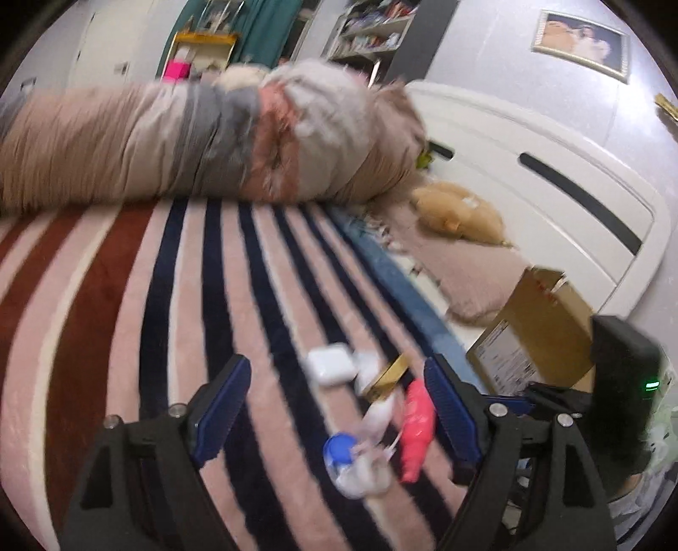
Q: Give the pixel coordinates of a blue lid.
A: column 339, row 451
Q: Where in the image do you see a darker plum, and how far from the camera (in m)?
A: This photo doesn't show any darker plum.
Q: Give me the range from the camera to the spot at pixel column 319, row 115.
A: It's roughly 0.430 meters from the lens.
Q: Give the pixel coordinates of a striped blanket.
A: column 126, row 297
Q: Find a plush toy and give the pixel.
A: column 457, row 214
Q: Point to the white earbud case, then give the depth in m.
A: column 331, row 364, 0.259 meters
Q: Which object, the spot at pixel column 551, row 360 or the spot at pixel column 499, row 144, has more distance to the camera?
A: The spot at pixel column 499, row 144.
